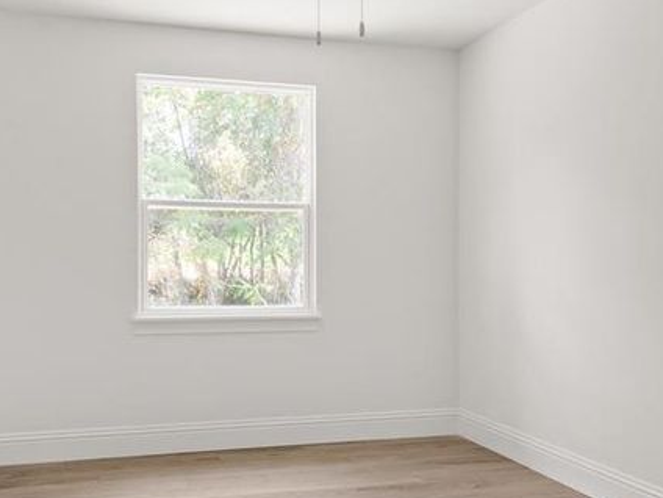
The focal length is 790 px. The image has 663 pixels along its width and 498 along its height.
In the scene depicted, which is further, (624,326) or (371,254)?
(371,254)

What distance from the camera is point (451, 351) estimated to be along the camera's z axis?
17.1 feet

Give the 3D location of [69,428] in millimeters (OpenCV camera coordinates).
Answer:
(-1499, 1025, 4462)

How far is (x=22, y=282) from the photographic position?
14.4ft

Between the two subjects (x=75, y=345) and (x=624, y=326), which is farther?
(x=75, y=345)

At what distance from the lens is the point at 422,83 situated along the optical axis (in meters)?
5.16

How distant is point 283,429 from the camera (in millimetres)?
4845

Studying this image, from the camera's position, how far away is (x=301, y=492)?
387 centimetres

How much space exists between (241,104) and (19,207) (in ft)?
4.76

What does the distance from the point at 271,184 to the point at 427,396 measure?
5.64 feet

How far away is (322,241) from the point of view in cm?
496

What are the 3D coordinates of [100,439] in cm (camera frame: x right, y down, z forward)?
(-133, 110, 450)

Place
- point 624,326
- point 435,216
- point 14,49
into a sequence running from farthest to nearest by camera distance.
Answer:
1. point 435,216
2. point 14,49
3. point 624,326

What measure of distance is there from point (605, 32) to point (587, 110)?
37cm

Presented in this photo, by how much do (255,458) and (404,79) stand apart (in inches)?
100

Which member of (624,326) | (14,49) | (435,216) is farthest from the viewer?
(435,216)

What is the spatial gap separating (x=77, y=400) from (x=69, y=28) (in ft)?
6.96

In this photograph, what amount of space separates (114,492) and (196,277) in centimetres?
141

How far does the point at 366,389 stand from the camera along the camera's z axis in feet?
16.5

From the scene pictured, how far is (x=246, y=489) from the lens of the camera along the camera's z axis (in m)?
3.91

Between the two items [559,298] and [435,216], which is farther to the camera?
[435,216]

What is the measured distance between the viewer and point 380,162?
16.6 feet

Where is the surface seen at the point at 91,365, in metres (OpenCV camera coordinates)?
(-1.38, 0.67, 4.50)
